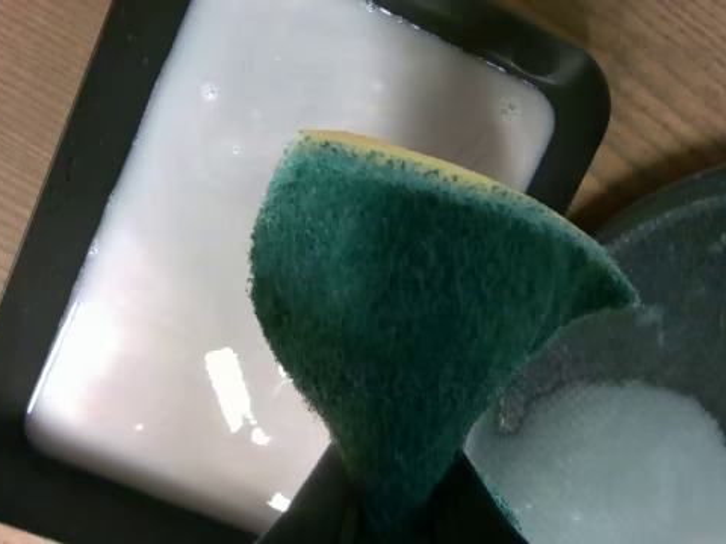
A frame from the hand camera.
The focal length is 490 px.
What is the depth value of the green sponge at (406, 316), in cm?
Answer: Looks like 6.5cm.
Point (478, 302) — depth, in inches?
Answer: Point (478, 302) sits about 2.5in away.
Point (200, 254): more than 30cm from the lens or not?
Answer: No.
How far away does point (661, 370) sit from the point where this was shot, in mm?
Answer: I'd say 241mm.
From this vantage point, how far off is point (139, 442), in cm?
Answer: Close to 24.5cm.
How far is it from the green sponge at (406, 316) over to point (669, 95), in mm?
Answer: 234mm or so.
